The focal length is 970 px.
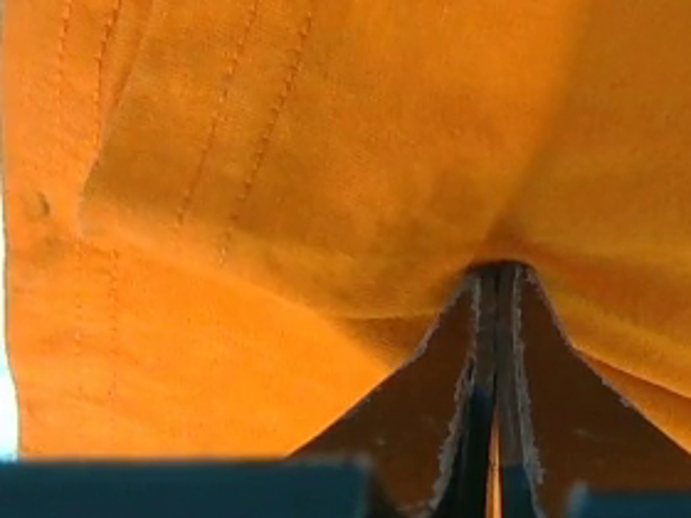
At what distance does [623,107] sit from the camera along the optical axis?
4.93 inches

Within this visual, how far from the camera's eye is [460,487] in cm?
7.4

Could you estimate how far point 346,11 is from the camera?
129 millimetres

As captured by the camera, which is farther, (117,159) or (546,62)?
(117,159)

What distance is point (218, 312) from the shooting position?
0.556 ft

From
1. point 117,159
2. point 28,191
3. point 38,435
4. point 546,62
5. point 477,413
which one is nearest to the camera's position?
point 477,413

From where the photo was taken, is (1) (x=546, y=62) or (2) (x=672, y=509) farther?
(1) (x=546, y=62)

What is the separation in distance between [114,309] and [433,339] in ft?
0.263

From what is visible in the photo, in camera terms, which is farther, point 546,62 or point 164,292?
point 164,292

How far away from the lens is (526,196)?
0.448ft

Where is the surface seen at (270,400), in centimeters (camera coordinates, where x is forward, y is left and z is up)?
(17.9, 1.3, -2.5)

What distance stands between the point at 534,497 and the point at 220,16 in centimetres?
8.8

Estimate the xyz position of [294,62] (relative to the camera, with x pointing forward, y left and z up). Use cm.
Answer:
(13.4, 0.7, 2.7)

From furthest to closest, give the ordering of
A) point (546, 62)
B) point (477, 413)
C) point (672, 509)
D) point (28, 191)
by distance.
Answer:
1. point (28, 191)
2. point (546, 62)
3. point (477, 413)
4. point (672, 509)

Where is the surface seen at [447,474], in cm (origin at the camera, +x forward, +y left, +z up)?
(7.7, -0.8, -1.7)

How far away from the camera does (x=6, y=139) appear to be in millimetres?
165

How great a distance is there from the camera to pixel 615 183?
5.13 inches

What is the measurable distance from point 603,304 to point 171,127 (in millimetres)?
68

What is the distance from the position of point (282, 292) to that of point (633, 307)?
0.052 metres

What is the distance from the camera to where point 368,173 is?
0.138m

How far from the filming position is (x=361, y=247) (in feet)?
0.470

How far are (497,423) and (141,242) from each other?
77mm
